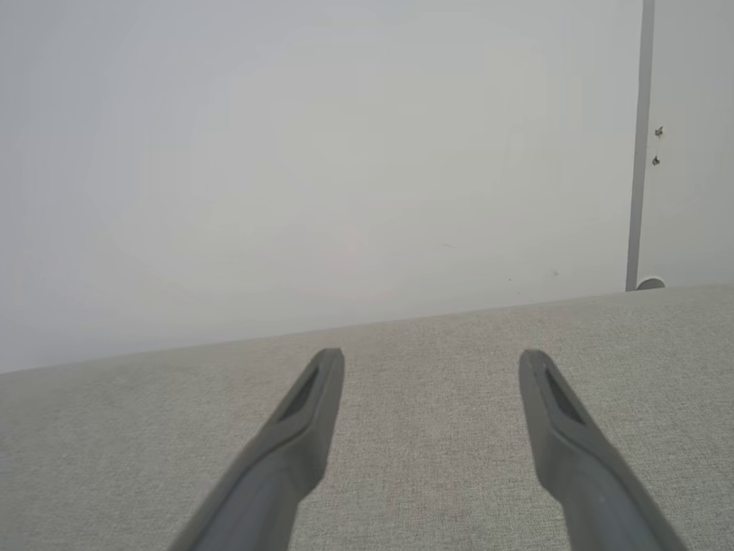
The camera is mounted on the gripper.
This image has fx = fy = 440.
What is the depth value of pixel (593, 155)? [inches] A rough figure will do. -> It's roughly 21 inches from the lens.
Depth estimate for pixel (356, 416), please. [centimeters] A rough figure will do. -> Looks like 33 centimeters.
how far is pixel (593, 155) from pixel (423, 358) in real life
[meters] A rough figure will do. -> roughly 0.36 meters
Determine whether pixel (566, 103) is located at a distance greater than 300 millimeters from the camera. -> yes
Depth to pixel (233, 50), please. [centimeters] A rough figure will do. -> That's 54 centimeters.
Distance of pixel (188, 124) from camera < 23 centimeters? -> no
